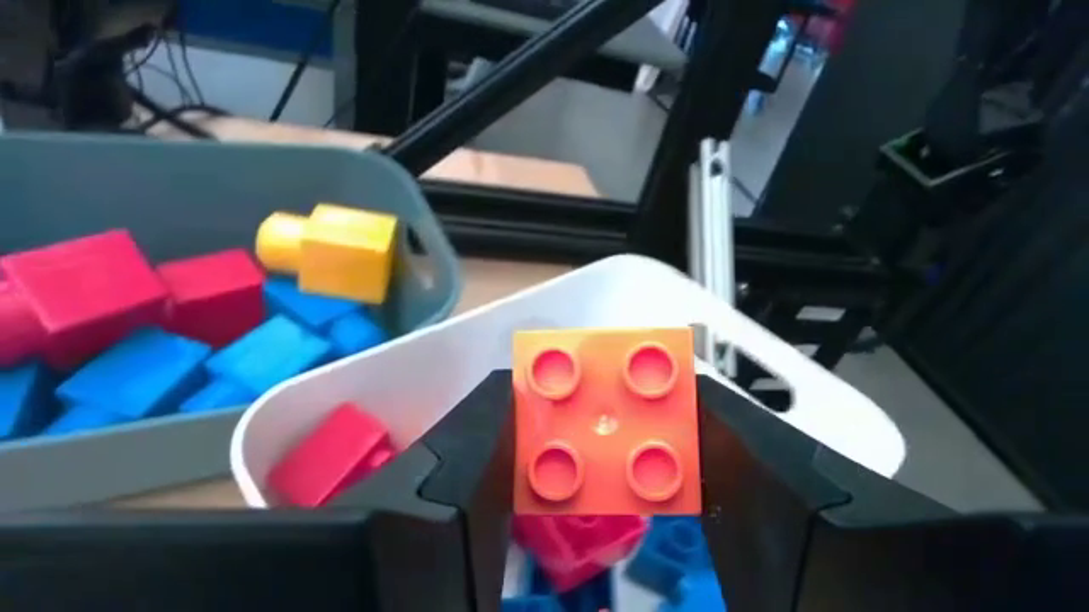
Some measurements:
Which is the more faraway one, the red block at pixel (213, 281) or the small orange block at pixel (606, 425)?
red block
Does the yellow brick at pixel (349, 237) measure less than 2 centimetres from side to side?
no
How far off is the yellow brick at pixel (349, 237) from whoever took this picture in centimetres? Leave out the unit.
24.8
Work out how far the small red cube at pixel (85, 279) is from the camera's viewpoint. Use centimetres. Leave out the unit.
20.4
